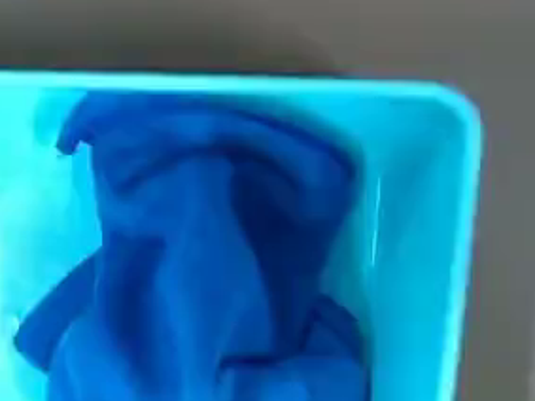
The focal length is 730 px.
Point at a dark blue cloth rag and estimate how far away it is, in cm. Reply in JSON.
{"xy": [201, 364], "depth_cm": 24.5}
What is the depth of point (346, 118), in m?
0.29
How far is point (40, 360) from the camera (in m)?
0.30
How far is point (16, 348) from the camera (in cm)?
32.4
